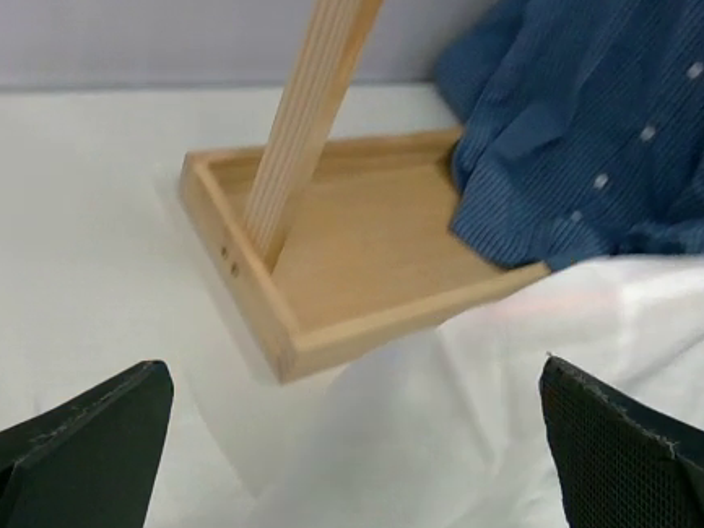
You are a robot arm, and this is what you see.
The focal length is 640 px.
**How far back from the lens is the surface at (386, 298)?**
It's about 639 millimeters away.

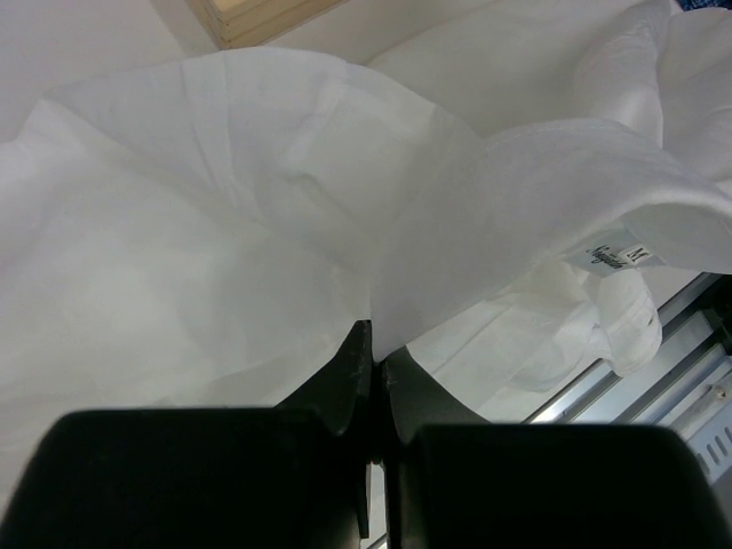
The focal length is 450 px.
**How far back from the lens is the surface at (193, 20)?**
It's about 267 millimeters away.

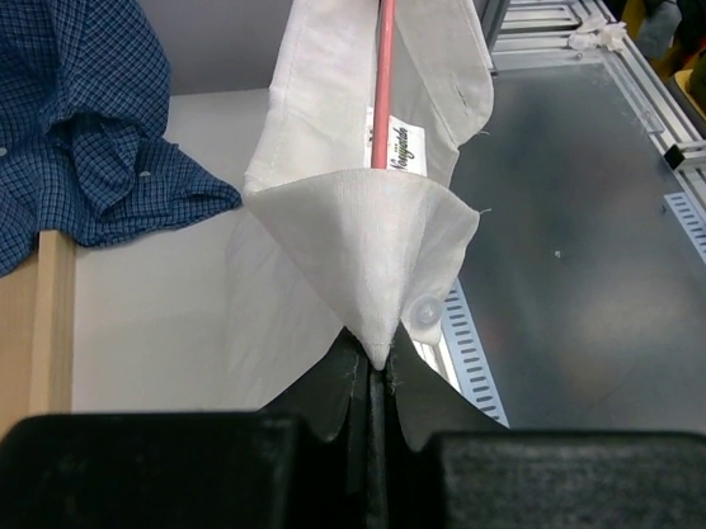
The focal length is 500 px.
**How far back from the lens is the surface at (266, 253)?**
It's about 582 millimeters away.

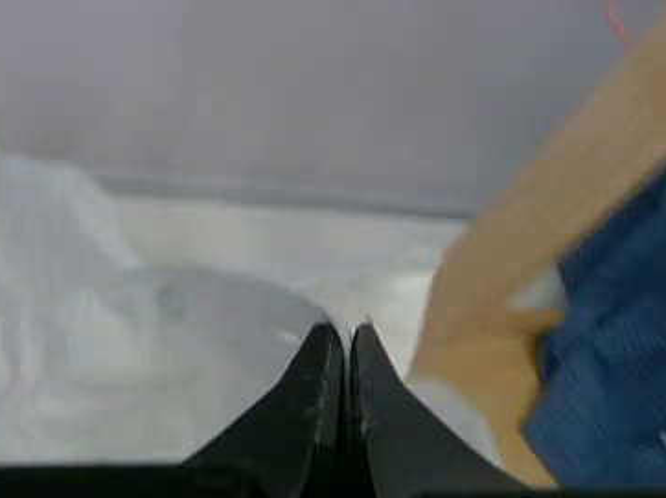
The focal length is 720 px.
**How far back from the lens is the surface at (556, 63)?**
It's about 796 millimeters away.

